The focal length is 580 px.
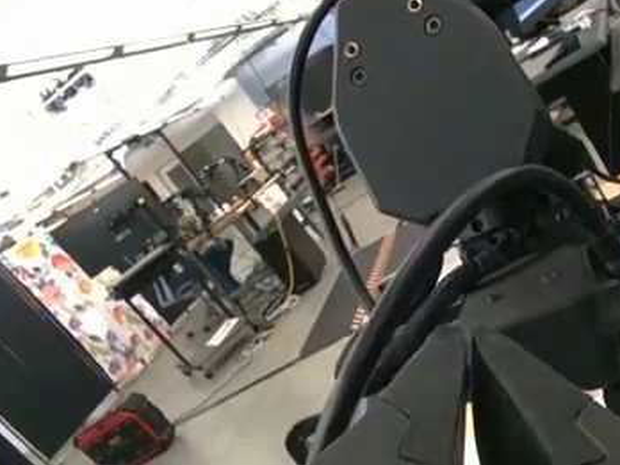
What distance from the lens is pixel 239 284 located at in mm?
4353

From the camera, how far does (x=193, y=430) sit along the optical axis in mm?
3593

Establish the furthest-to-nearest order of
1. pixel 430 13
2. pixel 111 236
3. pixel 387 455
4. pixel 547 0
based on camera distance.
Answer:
pixel 111 236
pixel 547 0
pixel 430 13
pixel 387 455

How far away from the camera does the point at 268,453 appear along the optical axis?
271.9cm

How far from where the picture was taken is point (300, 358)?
11.326 feet

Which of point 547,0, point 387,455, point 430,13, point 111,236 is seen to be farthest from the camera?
point 111,236

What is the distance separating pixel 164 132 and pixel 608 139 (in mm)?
4163

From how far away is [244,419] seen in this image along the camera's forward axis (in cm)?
321.8

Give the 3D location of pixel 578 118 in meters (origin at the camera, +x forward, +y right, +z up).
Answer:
(1.033, 0.509, 0.219)

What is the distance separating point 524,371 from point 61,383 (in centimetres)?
476.8

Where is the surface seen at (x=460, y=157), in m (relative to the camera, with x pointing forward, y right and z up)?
(0.179, 0.048, 0.024)

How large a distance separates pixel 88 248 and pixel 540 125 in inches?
165.06

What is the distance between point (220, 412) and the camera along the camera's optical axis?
354.1 cm

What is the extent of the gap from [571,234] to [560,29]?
1.26m

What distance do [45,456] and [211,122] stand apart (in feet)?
8.88

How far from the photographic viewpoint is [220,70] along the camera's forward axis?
488.0cm

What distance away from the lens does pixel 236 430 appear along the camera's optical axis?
10.415 ft

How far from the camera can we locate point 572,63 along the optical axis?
991 mm

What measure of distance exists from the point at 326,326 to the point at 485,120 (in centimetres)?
347.6

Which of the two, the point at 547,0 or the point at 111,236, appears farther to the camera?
the point at 111,236

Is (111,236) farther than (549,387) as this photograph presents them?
Yes

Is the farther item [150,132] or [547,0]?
[150,132]

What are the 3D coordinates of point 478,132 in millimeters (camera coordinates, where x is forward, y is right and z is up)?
(178, 53, 32)
